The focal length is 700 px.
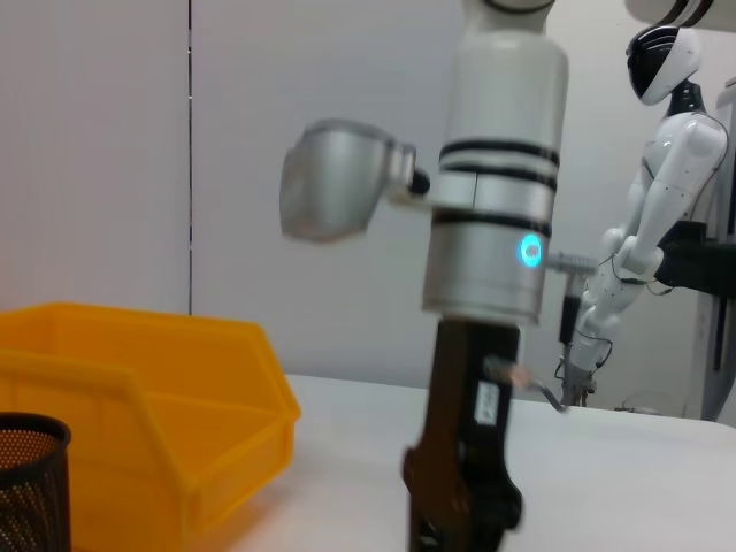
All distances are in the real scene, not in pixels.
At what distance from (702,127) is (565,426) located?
1.307 metres

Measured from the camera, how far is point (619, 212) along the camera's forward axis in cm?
217.7

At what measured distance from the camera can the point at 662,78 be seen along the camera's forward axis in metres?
1.866

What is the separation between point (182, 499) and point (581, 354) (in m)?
1.684

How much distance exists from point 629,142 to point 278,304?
1.668 metres

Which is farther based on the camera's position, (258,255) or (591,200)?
(591,200)

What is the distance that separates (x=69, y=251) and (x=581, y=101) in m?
1.751

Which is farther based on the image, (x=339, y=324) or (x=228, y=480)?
(x=339, y=324)

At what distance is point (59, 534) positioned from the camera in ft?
1.003

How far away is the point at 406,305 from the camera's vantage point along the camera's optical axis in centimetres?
79.3

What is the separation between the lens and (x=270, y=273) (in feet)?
2.695

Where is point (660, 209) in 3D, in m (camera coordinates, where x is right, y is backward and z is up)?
(0.731, -1.721, 0.169)

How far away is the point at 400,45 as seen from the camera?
30.12 inches

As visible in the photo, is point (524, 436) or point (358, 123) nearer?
point (524, 436)

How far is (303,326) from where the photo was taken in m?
0.820

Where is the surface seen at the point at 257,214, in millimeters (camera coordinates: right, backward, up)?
(-121, -818, 76)

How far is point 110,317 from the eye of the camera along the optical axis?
1.738 ft

